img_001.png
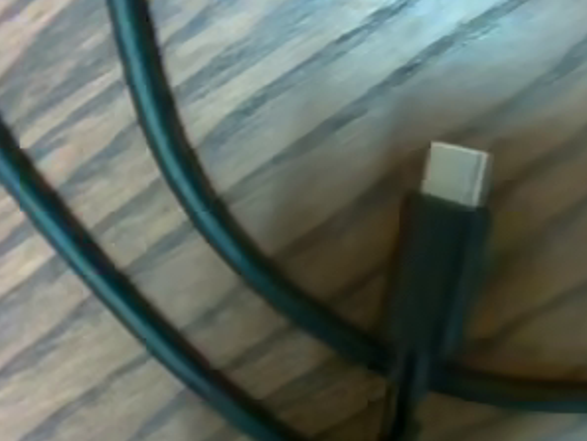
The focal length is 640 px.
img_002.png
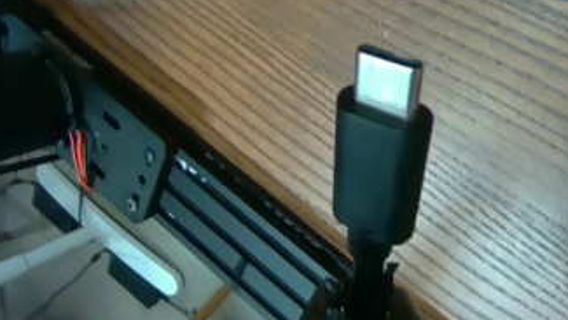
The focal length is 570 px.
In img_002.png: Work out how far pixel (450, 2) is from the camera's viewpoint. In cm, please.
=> About 24.6 centimeters.
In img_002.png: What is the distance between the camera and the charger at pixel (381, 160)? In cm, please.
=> About 8.5 centimeters.
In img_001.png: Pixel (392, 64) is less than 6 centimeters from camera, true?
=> No.
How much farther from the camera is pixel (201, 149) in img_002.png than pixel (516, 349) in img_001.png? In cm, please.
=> 26.4 centimeters.
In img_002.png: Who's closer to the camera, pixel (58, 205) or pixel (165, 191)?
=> Pixel (165, 191).
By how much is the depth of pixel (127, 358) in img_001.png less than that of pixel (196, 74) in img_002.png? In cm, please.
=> 24.0 centimeters.
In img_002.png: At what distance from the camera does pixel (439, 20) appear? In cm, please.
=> About 25.1 centimeters.
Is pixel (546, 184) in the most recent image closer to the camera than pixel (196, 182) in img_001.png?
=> No.
